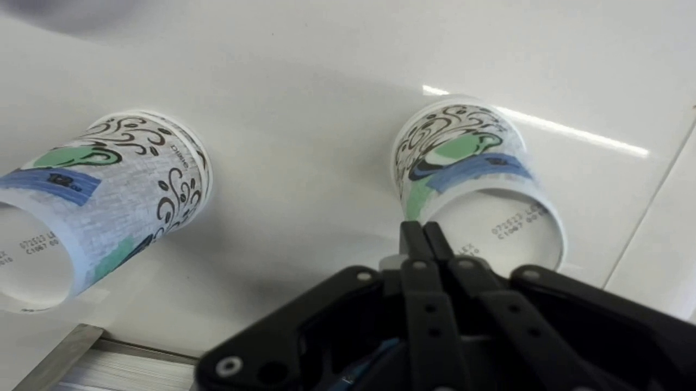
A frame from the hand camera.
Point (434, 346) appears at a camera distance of 0.08 meters.
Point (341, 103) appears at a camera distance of 0.27 meters.
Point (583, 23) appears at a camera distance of 0.25 meters.
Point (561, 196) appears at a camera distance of 0.29 meters.
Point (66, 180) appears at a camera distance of 0.19 meters.
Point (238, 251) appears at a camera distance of 0.32 meters.
